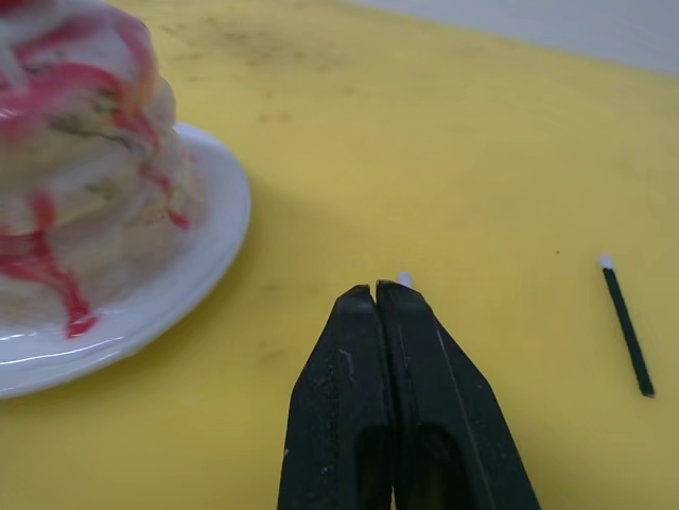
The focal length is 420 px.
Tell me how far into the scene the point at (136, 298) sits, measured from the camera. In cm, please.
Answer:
11.4
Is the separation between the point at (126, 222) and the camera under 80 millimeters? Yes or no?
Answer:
No.
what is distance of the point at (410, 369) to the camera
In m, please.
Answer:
0.066
